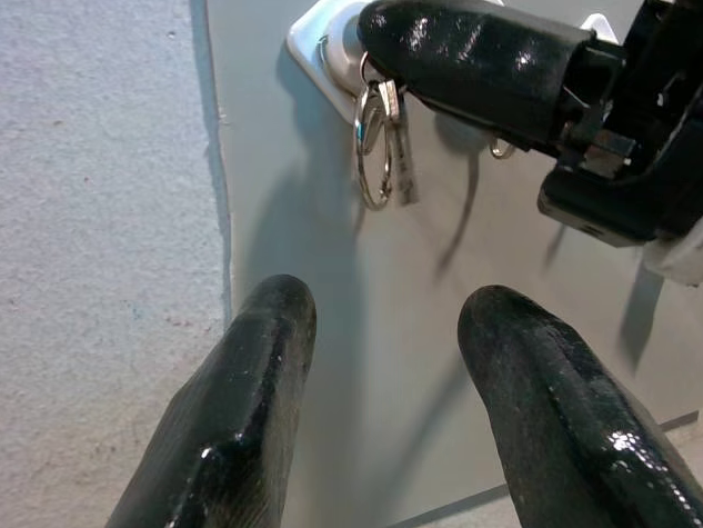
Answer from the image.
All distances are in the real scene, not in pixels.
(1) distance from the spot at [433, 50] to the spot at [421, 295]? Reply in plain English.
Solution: The spot at [433, 50] and the spot at [421, 295] sit about 10.3 centimetres from each other.
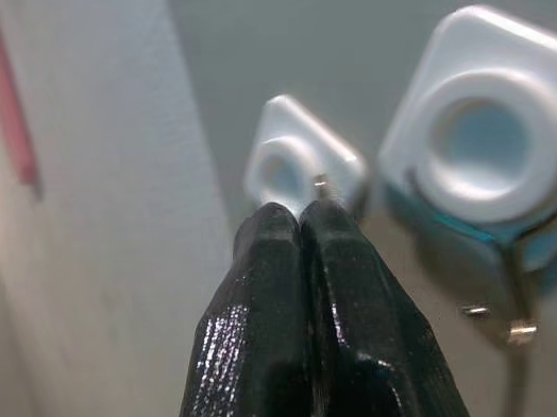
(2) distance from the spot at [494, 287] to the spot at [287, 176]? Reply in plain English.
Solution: The spot at [494, 287] and the spot at [287, 176] sit about 6.3 centimetres from each other.
